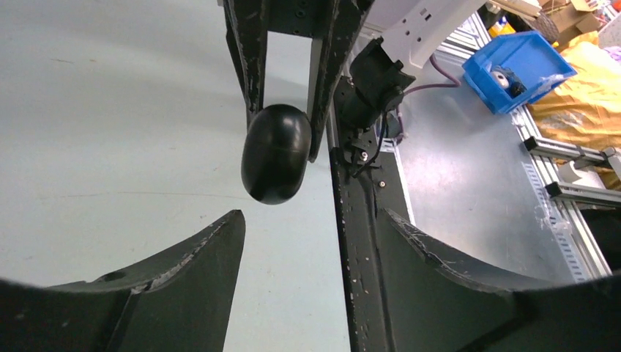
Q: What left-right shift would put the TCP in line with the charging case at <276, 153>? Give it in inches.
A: left 0.4
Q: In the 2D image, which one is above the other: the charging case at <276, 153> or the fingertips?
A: the charging case at <276, 153>
